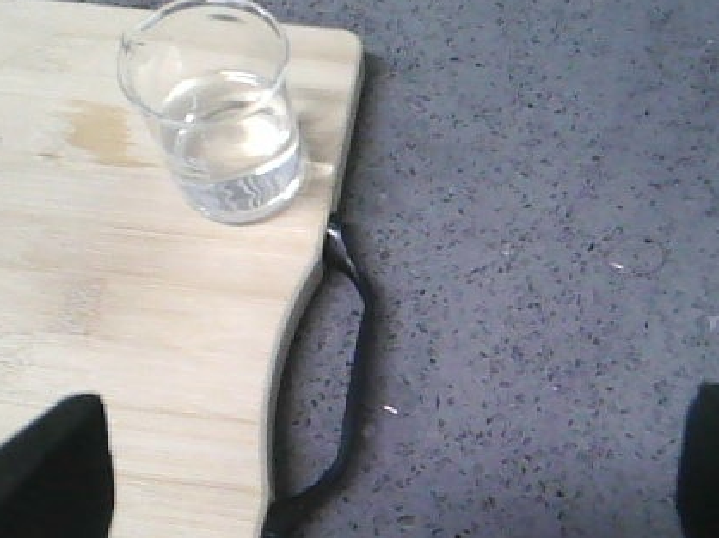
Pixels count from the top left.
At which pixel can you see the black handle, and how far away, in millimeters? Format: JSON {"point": [358, 387], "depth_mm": 266}
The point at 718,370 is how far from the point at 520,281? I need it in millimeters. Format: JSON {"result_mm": 70}
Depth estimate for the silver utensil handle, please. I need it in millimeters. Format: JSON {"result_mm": null}
